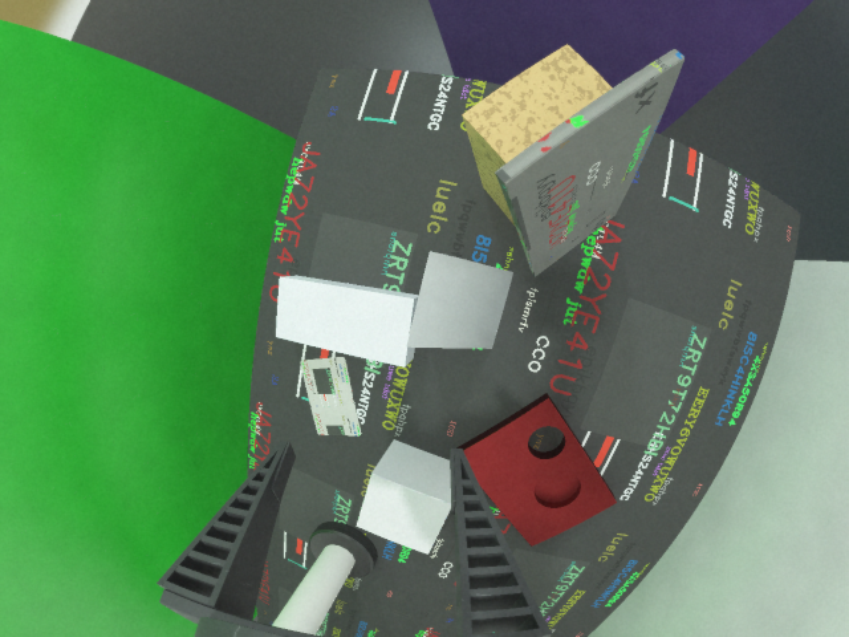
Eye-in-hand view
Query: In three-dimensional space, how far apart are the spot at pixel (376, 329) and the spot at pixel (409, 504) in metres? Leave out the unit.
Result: 0.156
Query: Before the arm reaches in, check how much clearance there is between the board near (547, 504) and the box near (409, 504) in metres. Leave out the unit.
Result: 0.006
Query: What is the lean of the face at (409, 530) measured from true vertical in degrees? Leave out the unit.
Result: 90
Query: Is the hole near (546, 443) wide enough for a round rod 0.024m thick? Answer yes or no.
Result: yes
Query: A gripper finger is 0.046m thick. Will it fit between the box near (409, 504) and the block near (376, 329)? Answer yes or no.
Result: yes
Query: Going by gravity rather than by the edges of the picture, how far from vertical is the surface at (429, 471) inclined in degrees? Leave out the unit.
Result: 0
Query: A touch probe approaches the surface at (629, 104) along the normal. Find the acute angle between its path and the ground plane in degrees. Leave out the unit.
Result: 13
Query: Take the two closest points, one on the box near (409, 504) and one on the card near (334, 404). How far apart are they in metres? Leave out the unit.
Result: 0.035
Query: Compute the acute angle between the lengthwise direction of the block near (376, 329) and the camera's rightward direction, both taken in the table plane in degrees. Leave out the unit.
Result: 8
